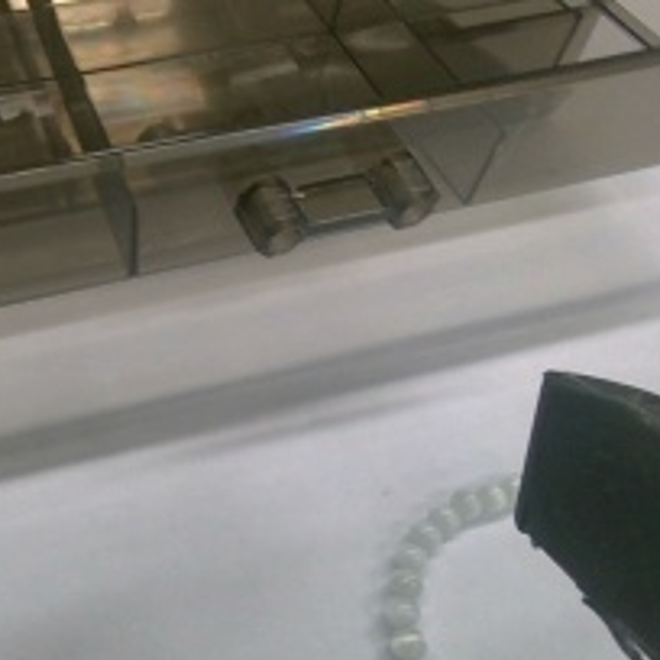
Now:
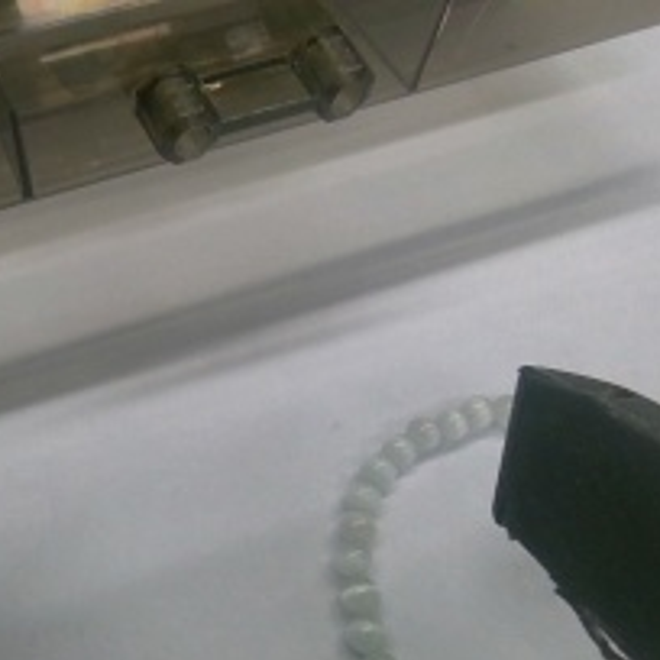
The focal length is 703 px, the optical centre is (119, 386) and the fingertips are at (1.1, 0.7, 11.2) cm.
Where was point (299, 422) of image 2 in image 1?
[353, 486]
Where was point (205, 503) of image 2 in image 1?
[268, 552]
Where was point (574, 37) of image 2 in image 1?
[610, 165]
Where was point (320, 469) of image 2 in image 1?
[372, 529]
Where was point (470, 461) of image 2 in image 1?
[509, 531]
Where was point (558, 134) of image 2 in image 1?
[592, 245]
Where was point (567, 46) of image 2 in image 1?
[604, 173]
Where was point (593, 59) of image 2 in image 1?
[626, 184]
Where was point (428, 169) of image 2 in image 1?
[474, 269]
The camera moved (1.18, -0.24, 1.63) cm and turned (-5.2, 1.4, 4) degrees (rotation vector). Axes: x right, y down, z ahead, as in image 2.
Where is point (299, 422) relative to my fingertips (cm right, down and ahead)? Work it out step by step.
Same point in image 1: (353, 486)
Lens distortion: small
Corrected for the turn = (353, 486) rotated by (5.2, -1.4, -4) degrees = (336, 405)
Parallax in x = 336 − 299 = 37 px
Pixels from centre = 336 − 119 = 217 px
Depth = (focal length × move right − pixels from centre × move ahead) ÷ parallax = (703 × 1.18 − 217 × 1.63) ÷ 37 = (829.54 − 353.71) ÷ 37 = 475.83 ÷ 37 = 12.9 cm
Right of the camera = (x − centre x) × depth ÷ focal length = (299 − 119) × 12.9 ÷ 703 = 3.3 cm
Down from the camera = (y − centre y) × depth ÷ focal length = (422 − 386) × 12.9 ÷ 703 = 0.7 cm
From the fingertips = (right, down, depth) − fingertips = (3.3, 0.7, 12.9) − (1.1, 0.7, 11.2) = (2.2, 0.0, 1.7) cm
Is that point where the fingertips would close? no
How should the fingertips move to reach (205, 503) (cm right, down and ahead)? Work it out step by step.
Same point in image 1: (268, 552)
Lens distortion: small
Corrected for the turn = (268, 552) rotated by (5.2, -1.4, -4) degrees = (257, 475)
Parallax in x = 257 − 205 = 52 px
Pixels from centre = 257 − 119 = 138 px
Depth = (focal length × move right − pixels from centre × move ahead) ÷ parallax = (703 × 1.18 − 138 × 1.63) ÷ 52 = (829.54 − 224.94) ÷ 52 = 604.6 ÷ 52 = 11.6 cm
Right of the camera = (x − centre x) × depth ÷ focal length = (205 − 119) × 11.6 ÷ 703 = 1.4 cm
Down from the camera = (y − centre y) × depth ÷ focal length = (503 − 386) × 11.6 ÷ 703 = 1.9 cm
From the fingertips = (right, down, depth) − fingertips = (1.4, 1.9, 11.6) − (1.1, 0.7, 11.2) = (0.3, 1.2, 0.4) cm
Is that point where the fingertips would close? maybe
